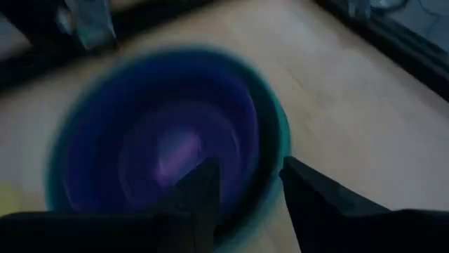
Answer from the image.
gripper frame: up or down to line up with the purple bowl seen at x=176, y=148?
You'd move down.
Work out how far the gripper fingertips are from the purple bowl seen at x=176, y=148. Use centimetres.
9.7 centimetres, roughly.
